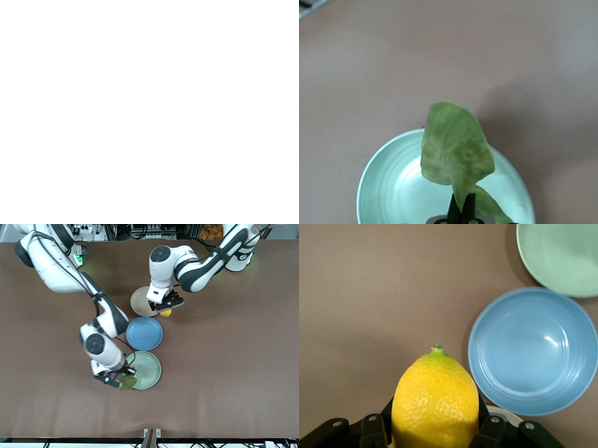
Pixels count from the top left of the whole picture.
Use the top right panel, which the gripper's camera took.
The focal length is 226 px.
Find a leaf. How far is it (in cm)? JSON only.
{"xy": [455, 151], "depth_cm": 14.8}
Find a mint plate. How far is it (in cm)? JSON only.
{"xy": [391, 191], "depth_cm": 26.9}
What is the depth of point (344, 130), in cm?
28.1
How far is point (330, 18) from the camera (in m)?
0.27
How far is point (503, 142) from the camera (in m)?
0.24
